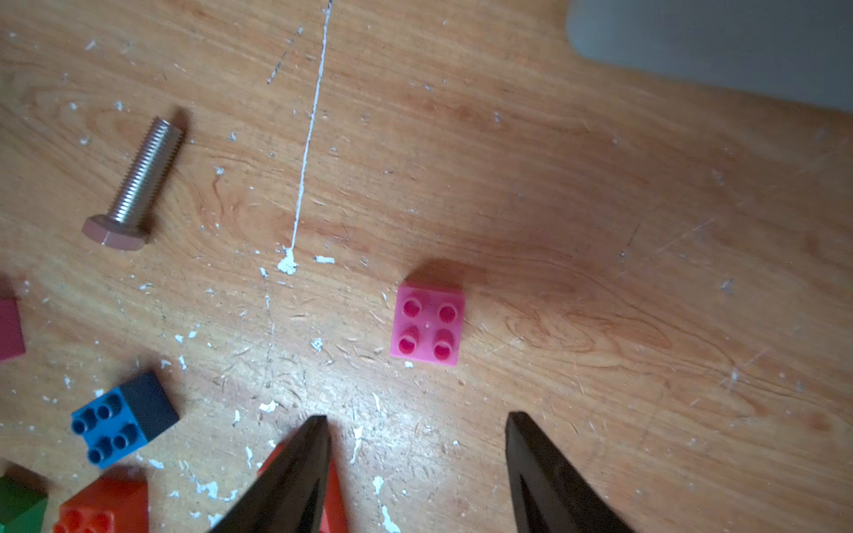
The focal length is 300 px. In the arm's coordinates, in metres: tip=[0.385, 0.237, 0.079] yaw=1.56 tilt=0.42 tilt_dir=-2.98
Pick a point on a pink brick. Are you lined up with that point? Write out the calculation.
Pink brick: pixel (431, 309)
Going straight down, the gripper lands at: (429, 355)
Gap right in the image: about 0.001 m
Gap up in the image: about 0.027 m
Image right, in the arm's axes = (cos(yaw), sin(yaw)) = (cos(1.56), sin(1.56)) = (0.011, 1.000)
Image up, in the arm's axes = (-sin(yaw), cos(yaw)) = (-1.000, 0.011)
Move = gap right * image right + gap up * image up = 0.001 * (0.011, 1.000) + 0.027 * (-1.000, 0.011) = (-0.027, 0.001) m
Target = tip + move = (0.385, 0.237) + (-0.027, 0.001) = (0.358, 0.238) m
Distance to move = sqrt((-0.027)^2 + 0.001^2) = 0.027 m
Lined up (within 0.02 m)? 0.027 >= 0.02, so no
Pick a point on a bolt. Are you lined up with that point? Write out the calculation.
Bolt: pixel (117, 230)
Going straight down, the gripper lands at: (429, 355)
Gap right in the image: about -0.156 m
Gap up in the image: about 0.060 m
Image right, in the arm's axes = (cos(yaw), sin(yaw)) = (cos(1.56), sin(1.56)) = (0.011, 1.000)
Image up, in the arm's axes = (-sin(yaw), cos(yaw)) = (-1.000, 0.011)
Move = gap right * image right + gap up * image up = -0.156 * (0.011, 1.000) + 0.060 * (-1.000, 0.011) = (-0.062, -0.155) m
Target = tip + move = (0.385, 0.237) + (-0.062, -0.155) = (0.323, 0.082) m
Distance to move = sqrt((-0.062)^2 + (-0.155)^2) = 0.167 m
Lined up (within 0.02 m)? 0.167 >= 0.02, so no
